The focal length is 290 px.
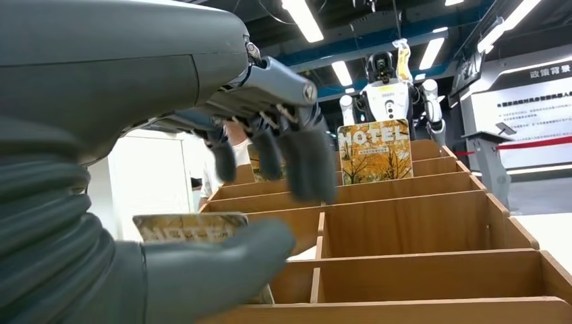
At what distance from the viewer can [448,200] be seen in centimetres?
16.2

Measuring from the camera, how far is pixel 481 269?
120mm

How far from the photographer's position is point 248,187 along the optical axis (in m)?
0.243

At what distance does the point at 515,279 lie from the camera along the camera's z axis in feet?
0.385

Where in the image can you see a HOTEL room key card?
(189,226)

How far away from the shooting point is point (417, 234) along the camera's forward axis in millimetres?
169

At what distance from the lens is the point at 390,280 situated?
13.0 cm

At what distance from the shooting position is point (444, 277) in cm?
12.4

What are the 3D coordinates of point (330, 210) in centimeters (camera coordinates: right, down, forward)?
(2.7, 2.8, 18.0)

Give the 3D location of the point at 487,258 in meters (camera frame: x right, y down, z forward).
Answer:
(0.083, 0.039, 0.119)

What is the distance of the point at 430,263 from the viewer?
0.125 metres
